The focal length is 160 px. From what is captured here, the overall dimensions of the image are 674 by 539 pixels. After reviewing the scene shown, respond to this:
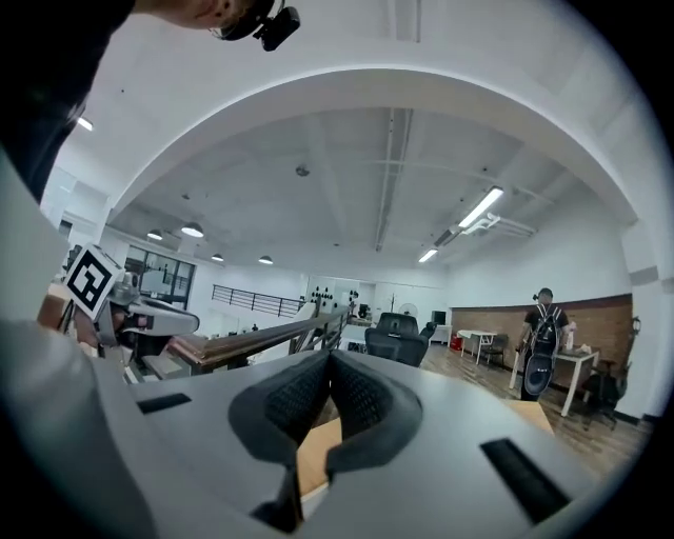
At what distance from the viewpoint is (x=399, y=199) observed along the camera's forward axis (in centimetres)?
300.7

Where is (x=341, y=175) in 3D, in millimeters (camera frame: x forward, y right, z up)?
(2720, 131, 1808)

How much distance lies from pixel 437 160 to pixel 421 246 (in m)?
3.501

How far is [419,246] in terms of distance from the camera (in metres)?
5.070

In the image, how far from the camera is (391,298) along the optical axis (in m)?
5.206

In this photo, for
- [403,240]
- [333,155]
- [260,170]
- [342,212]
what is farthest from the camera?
[403,240]

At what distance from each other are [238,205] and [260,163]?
6.566ft

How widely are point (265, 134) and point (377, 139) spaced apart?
5.584ft

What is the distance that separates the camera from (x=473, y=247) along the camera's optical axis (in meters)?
3.701

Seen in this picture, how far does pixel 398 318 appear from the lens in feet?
3.709

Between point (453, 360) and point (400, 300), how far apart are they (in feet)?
8.040

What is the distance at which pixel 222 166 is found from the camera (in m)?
2.537

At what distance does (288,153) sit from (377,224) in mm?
2924

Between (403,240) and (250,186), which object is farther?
(403,240)

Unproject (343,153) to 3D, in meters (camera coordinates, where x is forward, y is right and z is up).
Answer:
(2.232, 0.147, 1.918)

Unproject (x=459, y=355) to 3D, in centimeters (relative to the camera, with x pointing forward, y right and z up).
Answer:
(339.0, 338.1, -225.8)

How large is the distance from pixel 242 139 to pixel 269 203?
76.02 inches

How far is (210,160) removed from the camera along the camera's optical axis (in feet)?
7.659

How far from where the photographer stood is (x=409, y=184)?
254.9 centimetres

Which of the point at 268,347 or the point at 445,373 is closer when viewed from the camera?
the point at 268,347

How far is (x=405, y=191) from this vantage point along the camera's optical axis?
2.732 metres

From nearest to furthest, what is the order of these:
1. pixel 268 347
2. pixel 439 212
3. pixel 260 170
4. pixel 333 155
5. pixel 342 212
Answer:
1. pixel 268 347
2. pixel 333 155
3. pixel 260 170
4. pixel 439 212
5. pixel 342 212

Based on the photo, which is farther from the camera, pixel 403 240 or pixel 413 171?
pixel 403 240
